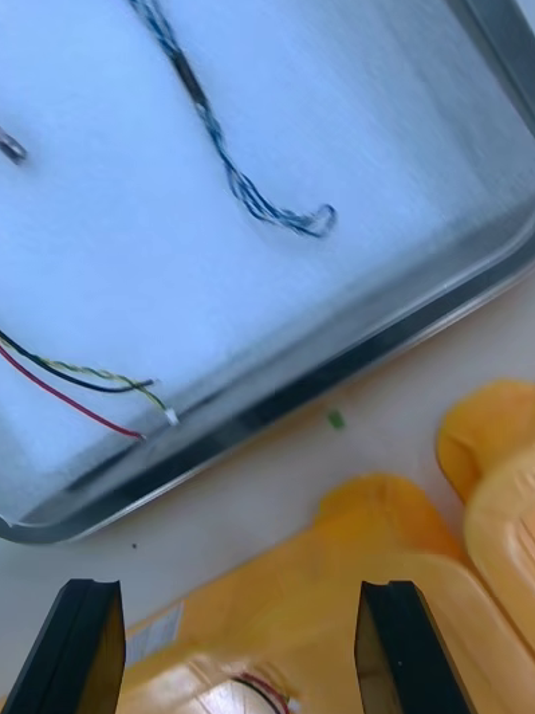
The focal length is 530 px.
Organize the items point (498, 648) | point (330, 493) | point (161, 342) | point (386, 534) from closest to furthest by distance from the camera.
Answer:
point (498, 648) → point (386, 534) → point (161, 342) → point (330, 493)

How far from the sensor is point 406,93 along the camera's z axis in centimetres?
17.9

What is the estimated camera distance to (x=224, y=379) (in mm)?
207

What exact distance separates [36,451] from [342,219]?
0.516 ft

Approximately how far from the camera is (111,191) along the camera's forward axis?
19.6 cm

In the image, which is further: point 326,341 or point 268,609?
point 326,341

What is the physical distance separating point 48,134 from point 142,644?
0.198 m

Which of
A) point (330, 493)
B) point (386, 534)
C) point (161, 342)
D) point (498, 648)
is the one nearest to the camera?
point (498, 648)

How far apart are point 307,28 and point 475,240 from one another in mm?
92

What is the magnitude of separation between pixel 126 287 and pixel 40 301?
0.120 ft

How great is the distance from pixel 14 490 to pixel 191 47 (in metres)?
0.183

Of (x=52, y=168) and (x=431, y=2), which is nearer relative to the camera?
(x=431, y=2)

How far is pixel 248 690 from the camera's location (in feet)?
0.829

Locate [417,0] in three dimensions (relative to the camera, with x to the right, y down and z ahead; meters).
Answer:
(0.050, -0.118, 0.172)

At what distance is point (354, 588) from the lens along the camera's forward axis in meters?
0.161

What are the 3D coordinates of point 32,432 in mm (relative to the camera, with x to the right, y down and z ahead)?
(-100, 32, 221)

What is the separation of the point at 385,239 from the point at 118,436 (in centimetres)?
13.1

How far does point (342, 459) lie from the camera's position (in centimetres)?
22.5

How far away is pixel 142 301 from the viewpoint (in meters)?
0.204

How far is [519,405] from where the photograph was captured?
0.198 metres

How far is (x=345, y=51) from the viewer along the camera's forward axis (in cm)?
17.8

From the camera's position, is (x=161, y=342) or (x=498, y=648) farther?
(x=161, y=342)

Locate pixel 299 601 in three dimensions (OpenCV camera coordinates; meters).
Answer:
(0.010, 0.075, 0.164)
